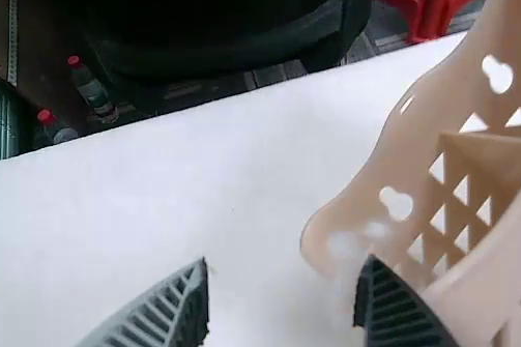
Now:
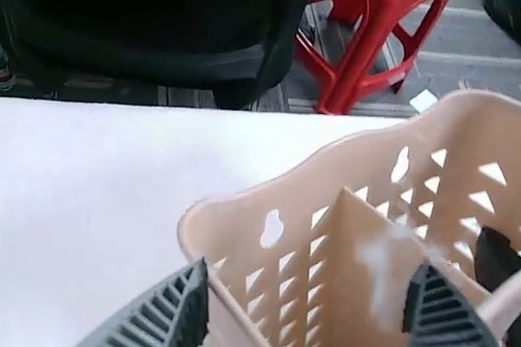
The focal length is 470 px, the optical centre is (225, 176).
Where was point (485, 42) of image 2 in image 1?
out of view
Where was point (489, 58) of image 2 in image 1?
out of view
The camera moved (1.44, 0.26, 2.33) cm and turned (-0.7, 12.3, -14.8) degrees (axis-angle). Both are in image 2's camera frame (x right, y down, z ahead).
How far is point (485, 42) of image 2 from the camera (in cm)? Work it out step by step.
Same point in image 1: out of view, so can't triangulate
Depth by eye ≈ 125.5 cm
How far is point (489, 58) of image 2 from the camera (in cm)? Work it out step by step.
Same point in image 1: out of view, so can't triangulate
Depth by eye ≈ 124.0 cm
